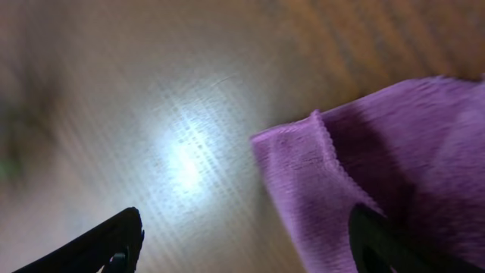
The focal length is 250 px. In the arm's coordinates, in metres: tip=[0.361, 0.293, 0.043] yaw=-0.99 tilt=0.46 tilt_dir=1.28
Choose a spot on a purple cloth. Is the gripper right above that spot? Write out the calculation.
Purple cloth: at (386, 152)
Where the gripper would land: (266, 189)
Gap right in the image ~ 0.060 m
Gap up in the image ~ 0.025 m
Image right, in the arm's axes = (cos(yaw), sin(yaw)) = (cos(-0.99), sin(-0.99)) = (0.549, -0.836)
Image up, in the arm's axes = (-sin(yaw), cos(yaw)) = (0.836, 0.549)
Move = gap right * image right + gap up * image up = 0.060 * (0.549, -0.836) + 0.025 * (0.836, 0.549) = (0.054, -0.036) m
Target = tip + move = (0.361, 0.293) + (0.054, -0.036) = (0.415, 0.257) m
Length of the move = sqrt(0.054**2 + (-0.036)**2) = 0.065 m
Lined up (within 0.02 m)? 0.065 >= 0.02, so no
